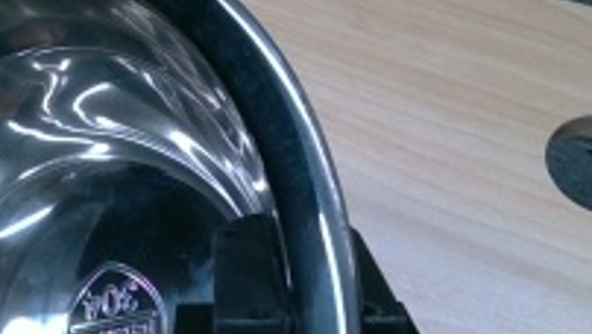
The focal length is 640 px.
The distance between the lens and the bowl at [7, 268] is 6.2 inches.
The point at [347, 54] appears at a camera distance of 12.4 inches.
In this image, the depth of the point at [326, 24] is roughly 12.8 inches.
The estimated depth of the point at [449, 273] from the camera is 10.4 inches.
Looking through the camera, the point at [89, 247] is about 6.1 inches away.
The additional distance from the camera to the point at [385, 265], beyond the point at [183, 112], is 5.2 inches.
In this image, the depth of the point at [329, 282] is roughly 2.9 inches.
